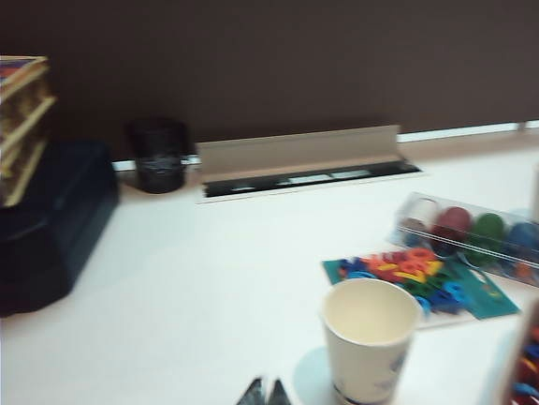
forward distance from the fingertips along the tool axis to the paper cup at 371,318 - 0.211 metres
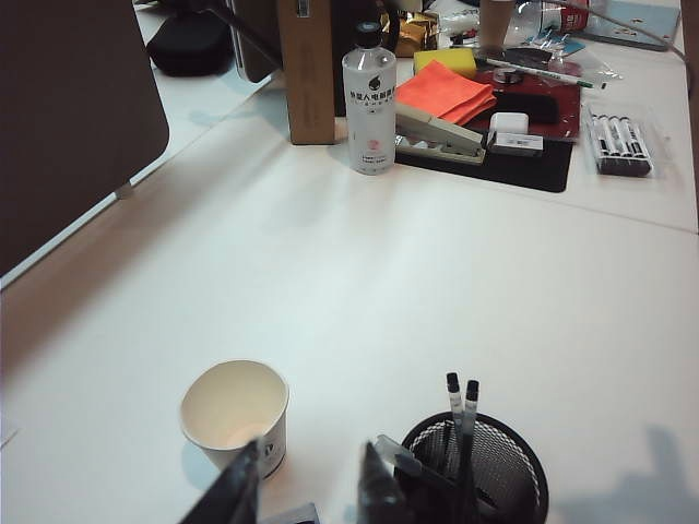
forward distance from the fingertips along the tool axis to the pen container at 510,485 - 0.152 metres
